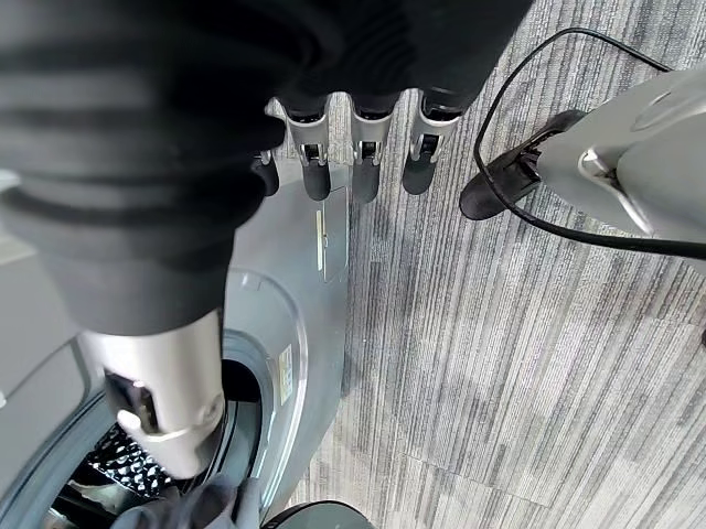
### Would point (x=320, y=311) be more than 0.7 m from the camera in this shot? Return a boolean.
False

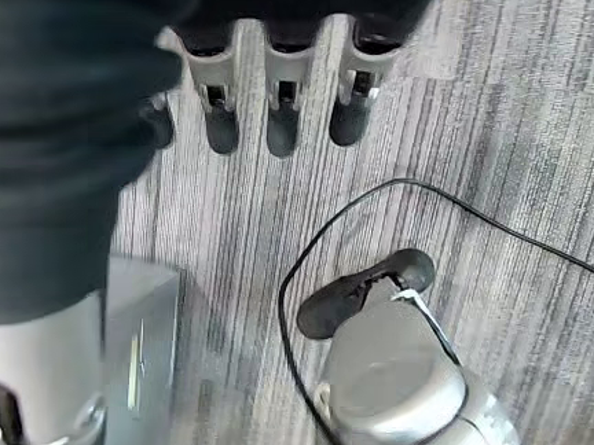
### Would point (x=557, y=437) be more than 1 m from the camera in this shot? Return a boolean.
False

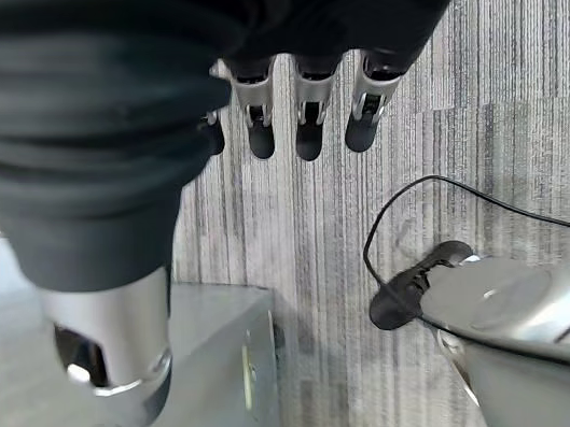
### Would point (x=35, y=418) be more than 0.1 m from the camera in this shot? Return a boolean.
True

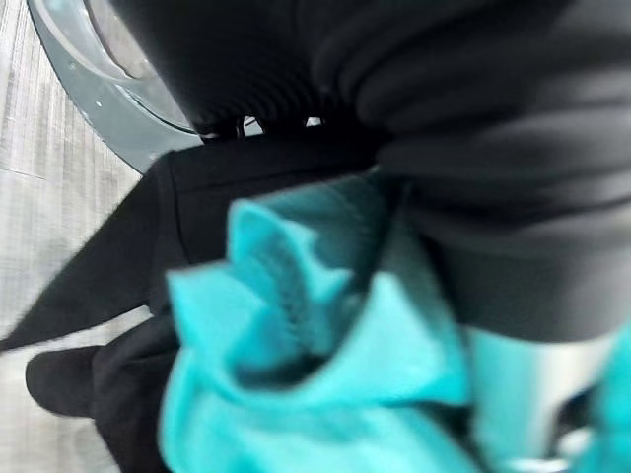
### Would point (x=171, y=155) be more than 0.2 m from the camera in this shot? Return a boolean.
False

